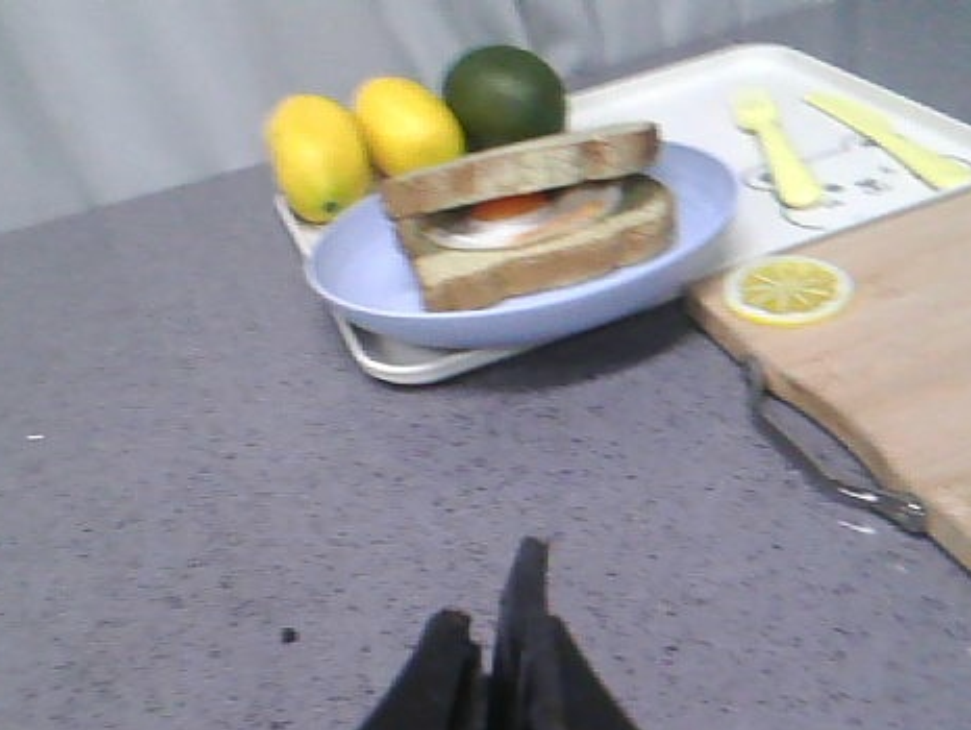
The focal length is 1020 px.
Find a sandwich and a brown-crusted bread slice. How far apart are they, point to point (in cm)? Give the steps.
Sandwich: pixel (557, 209), depth ~ 51.1 cm
Brown-crusted bread slice: pixel (613, 151), depth ~ 49.0 cm
Offset in the image plane ~ 3.4 cm
Depth offset = 51.1 - 49.0 = 2.1 cm
Straight-line distance = sqrt(offset in the image plane**2 + depth offset**2) = sqrt(3.4**2 + 2.1**2) = 4.0 cm
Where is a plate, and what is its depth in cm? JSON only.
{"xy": [359, 265], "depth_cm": 55.6}
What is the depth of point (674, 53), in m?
0.807
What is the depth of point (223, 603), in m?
0.398
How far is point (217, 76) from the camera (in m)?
0.714
